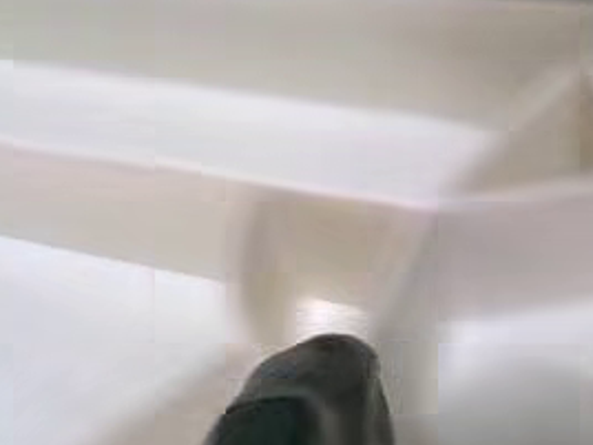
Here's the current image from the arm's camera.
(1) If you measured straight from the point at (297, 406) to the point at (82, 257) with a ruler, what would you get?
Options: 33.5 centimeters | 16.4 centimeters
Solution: 16.4 centimeters
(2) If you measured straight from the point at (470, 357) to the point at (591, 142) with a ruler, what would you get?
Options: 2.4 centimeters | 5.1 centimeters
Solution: 5.1 centimeters
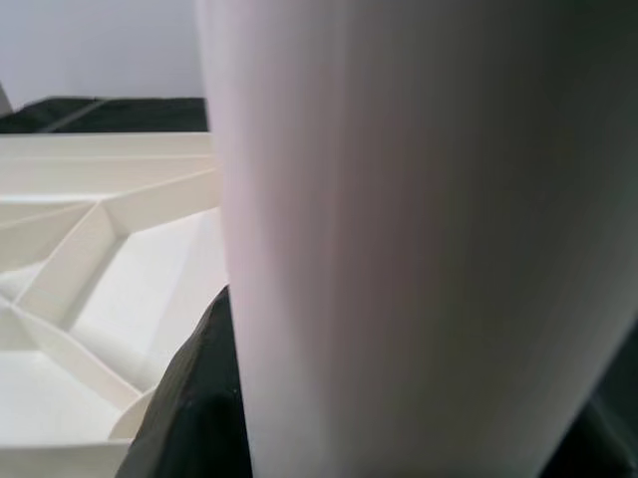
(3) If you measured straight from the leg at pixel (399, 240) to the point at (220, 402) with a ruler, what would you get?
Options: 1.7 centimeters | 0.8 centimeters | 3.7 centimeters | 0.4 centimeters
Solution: 3.7 centimeters
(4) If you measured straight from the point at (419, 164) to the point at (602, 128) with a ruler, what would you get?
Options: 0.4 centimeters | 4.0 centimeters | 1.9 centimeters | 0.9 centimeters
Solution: 1.9 centimeters
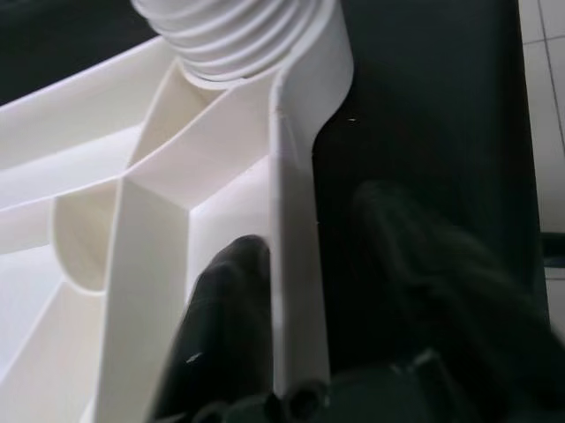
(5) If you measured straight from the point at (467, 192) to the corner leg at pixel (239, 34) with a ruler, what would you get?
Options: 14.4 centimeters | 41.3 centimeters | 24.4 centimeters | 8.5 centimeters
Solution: 8.5 centimeters
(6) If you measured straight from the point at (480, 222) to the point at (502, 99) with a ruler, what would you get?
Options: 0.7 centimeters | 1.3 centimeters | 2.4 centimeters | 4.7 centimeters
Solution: 4.7 centimeters
